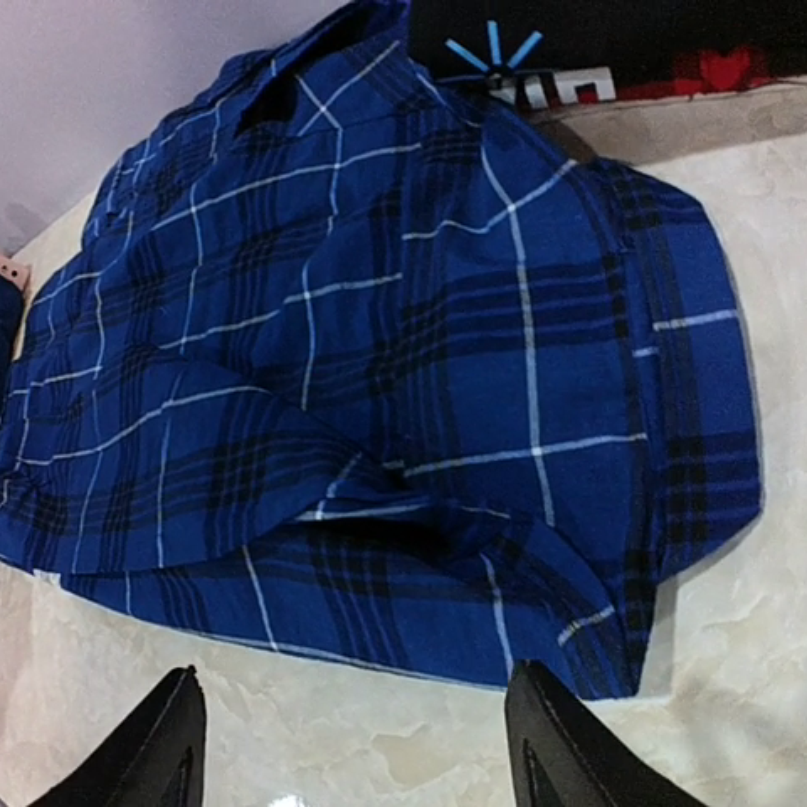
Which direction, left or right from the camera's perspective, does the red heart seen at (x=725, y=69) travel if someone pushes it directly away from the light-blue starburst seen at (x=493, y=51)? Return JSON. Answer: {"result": "right"}
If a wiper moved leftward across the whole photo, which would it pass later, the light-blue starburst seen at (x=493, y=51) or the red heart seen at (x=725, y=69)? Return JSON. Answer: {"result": "the light-blue starburst"}
